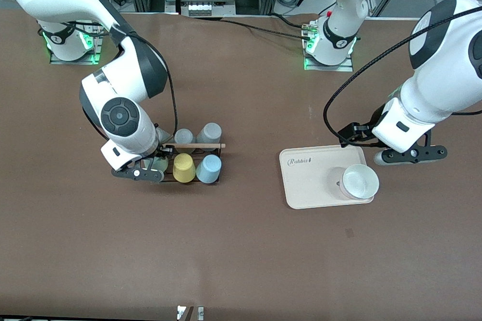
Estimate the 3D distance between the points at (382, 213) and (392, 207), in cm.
4.4
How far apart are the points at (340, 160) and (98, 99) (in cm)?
89.2
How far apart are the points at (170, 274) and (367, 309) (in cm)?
62.4
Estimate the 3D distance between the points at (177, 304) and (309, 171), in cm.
63.7
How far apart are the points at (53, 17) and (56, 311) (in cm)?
82.8
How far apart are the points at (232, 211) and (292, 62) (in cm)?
66.7
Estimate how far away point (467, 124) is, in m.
1.181
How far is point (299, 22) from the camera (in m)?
1.294
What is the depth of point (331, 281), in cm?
99.5
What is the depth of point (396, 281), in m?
1.000
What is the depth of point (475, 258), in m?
1.021
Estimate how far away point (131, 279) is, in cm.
99.9
